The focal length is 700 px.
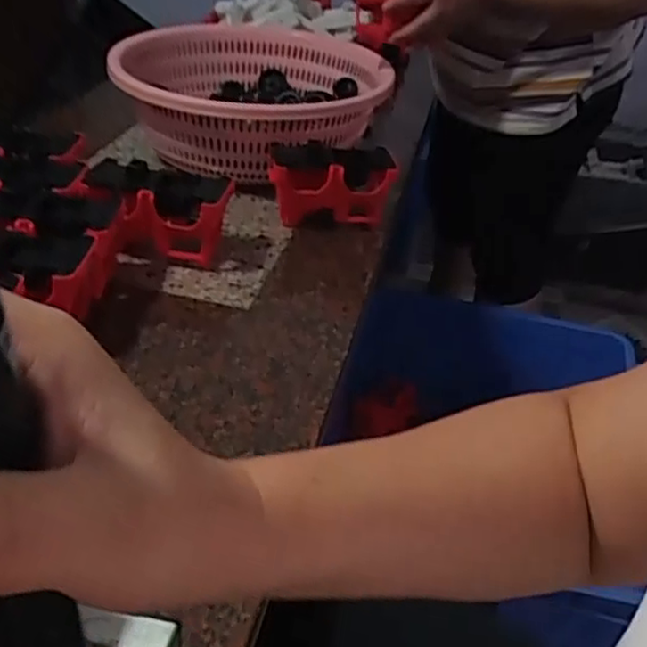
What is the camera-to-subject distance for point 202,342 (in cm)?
68.1

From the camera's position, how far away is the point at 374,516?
0.755 feet

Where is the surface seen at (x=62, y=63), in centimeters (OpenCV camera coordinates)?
(-58.2, -58.0, 157.4)

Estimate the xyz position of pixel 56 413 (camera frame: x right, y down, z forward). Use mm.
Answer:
(-59, 20, 155)

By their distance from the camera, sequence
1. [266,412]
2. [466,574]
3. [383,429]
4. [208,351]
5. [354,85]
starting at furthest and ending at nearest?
1. [383,429]
2. [354,85]
3. [208,351]
4. [266,412]
5. [466,574]

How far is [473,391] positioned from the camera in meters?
1.417

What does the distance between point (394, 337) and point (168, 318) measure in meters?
0.703

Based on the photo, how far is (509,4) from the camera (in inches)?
38.00

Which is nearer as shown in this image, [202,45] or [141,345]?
[141,345]

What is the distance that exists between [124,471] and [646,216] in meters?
2.066

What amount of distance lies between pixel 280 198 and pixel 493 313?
0.588 metres

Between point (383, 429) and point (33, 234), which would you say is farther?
point (383, 429)

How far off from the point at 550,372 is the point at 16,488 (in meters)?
1.355

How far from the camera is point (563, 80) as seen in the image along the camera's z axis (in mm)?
1053

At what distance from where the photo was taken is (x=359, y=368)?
4.557ft

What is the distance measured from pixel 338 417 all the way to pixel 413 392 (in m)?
0.162

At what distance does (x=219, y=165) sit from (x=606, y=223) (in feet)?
4.543

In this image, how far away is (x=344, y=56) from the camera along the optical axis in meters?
1.105

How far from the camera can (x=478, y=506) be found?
26.7cm

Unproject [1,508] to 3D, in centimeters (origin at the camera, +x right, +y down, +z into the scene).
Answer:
(-5.7, 3.3, 12.3)

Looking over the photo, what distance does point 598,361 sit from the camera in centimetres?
135.2

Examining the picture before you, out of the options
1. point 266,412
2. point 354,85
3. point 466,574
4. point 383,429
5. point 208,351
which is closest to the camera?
point 466,574

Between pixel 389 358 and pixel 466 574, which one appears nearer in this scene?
pixel 466 574
